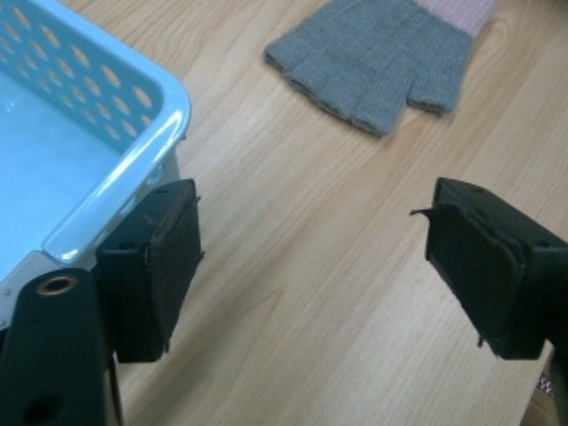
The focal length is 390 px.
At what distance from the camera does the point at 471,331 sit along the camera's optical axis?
19.0 cm

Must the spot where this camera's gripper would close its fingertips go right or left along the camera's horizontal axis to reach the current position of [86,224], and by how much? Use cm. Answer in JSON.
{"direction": "left", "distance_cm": 6.1}

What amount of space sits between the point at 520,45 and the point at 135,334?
1.034 feet

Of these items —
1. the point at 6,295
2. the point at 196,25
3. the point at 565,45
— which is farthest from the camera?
the point at 565,45

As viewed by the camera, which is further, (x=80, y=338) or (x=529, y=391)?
(x=529, y=391)

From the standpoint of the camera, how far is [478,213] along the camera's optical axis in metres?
0.085

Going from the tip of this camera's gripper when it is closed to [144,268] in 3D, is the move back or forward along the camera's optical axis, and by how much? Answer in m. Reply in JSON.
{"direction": "back", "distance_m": 0.035}

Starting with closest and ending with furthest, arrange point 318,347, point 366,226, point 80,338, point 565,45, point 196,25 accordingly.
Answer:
point 80,338 → point 318,347 → point 366,226 → point 196,25 → point 565,45

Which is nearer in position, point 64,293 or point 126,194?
point 64,293

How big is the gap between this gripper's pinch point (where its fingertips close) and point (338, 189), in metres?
0.107

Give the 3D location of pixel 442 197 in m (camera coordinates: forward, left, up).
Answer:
(0.099, -0.041, 0.004)

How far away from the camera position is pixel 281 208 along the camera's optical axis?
0.204m

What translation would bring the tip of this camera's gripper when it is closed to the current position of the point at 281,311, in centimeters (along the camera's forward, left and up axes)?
(7.6, 0.7, -5.1)

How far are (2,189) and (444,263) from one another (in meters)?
0.205

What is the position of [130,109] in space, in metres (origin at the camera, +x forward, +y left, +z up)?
(0.154, 0.061, 0.041)

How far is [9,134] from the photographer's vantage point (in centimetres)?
20.2

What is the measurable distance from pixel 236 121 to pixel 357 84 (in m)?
0.078

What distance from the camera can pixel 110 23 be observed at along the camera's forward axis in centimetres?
23.9

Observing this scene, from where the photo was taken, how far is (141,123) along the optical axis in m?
0.159

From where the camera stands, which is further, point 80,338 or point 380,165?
point 380,165

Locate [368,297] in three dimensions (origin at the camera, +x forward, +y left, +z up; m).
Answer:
(0.191, -0.042, -0.042)

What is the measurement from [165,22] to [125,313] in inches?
8.80

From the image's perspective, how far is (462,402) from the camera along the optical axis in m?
0.177

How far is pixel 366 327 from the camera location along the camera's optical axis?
0.608 ft

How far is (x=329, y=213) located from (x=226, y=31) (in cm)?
13.8

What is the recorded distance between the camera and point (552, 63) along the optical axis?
0.270 meters
